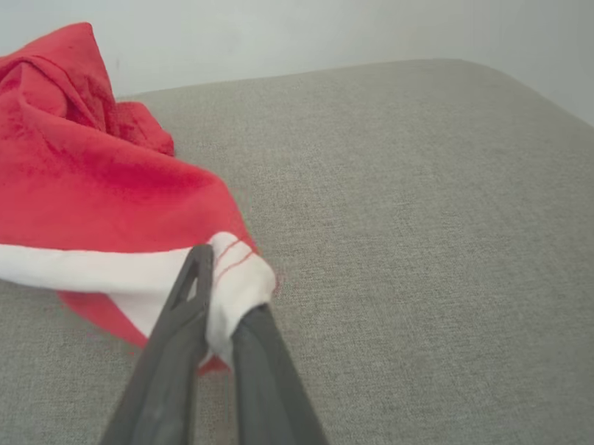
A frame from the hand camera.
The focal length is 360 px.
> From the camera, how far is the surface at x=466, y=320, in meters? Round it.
Estimated at 0.20m.
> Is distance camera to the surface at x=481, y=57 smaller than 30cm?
nope
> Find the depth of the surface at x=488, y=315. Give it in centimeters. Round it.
Roughly 20cm from the viewpoint.
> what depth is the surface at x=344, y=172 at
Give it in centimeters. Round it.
It's 28cm away.
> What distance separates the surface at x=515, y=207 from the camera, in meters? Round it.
It's about 0.26m away.
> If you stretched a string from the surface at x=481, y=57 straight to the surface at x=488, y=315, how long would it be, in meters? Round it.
roughly 0.60m
